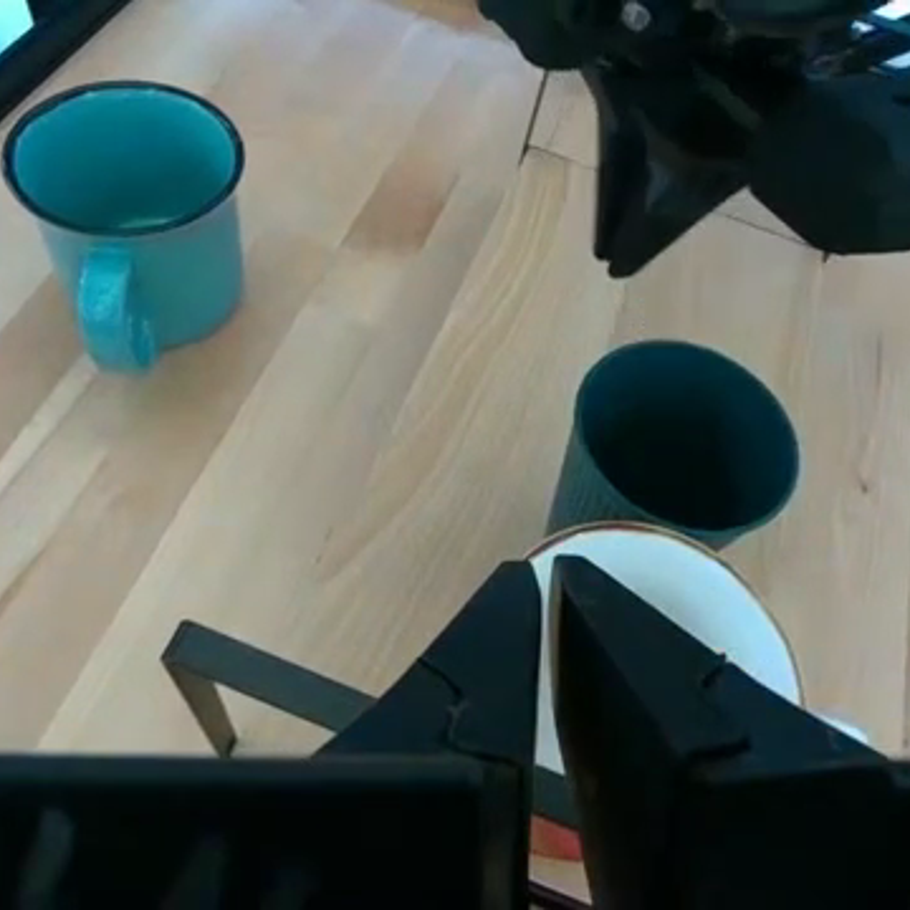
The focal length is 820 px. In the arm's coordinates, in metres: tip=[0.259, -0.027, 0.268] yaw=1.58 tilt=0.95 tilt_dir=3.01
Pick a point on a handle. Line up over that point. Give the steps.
Handle: pixel (120, 339)
Spot straight below the gripper: (351, 881)
Gap right in the image ≈ -0.131 m
Gap up in the image ≈ 0.224 m
Image right, in the arm's axes = (cos(yaw), sin(yaw)) = (cos(1.58), sin(1.58)) = (-0.009, 1.000)
Image up, in the arm's axes = (-sin(yaw), cos(yaw)) = (-1.000, -0.009)
Move = gap right * image right + gap up * image up = -0.131 * (-0.009, 1.000) + 0.224 * (-1.000, -0.009) = (-0.223, -0.133) m
Goal = tip + move = (0.259, -0.027) + (-0.223, -0.133) = (0.036, -0.160) m
Length of the move = sqrt((-0.223)^2 + (-0.133)^2) = 0.260 m
Already lined up (within 0.02 m)? 0.260 >= 0.02, so no
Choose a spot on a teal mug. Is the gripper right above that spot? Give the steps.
Teal mug: pixel (125, 152)
Spot straight below the gripper: (351, 881)
Gap right in the image ≈ -0.155 m
Gap up in the image ≈ 0.351 m
Image right, in the arm's axes = (cos(yaw), sin(yaw)) = (cos(1.58), sin(1.58)) = (-0.009, 1.000)
Image up, in the arm's axes = (-sin(yaw), cos(yaw)) = (-1.000, -0.009)
Move = gap right * image right + gap up * image up = -0.155 * (-0.009, 1.000) + 0.351 * (-1.000, -0.009) = (-0.350, -0.158) m
Goal = tip + move = (0.259, -0.027) + (-0.350, -0.158) = (-0.091, -0.185) m
Length of the move = sqrt((-0.350)^2 + (-0.158)^2) = 0.384 m
Lined up (within 0.02 m)? 0.384 >= 0.02, so no
